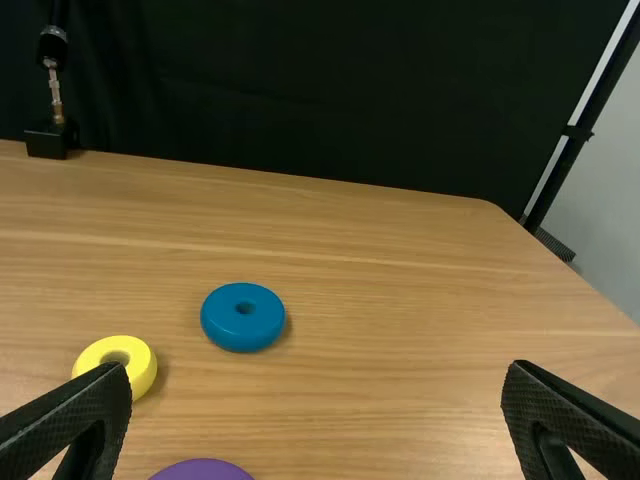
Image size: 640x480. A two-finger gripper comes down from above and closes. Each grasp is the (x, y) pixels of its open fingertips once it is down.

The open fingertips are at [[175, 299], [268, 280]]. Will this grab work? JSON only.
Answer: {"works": false, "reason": "misses"}

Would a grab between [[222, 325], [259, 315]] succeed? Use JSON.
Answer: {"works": false, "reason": "too_narrow"}

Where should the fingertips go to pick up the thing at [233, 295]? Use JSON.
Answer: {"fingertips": [[188, 315], [295, 326]]}

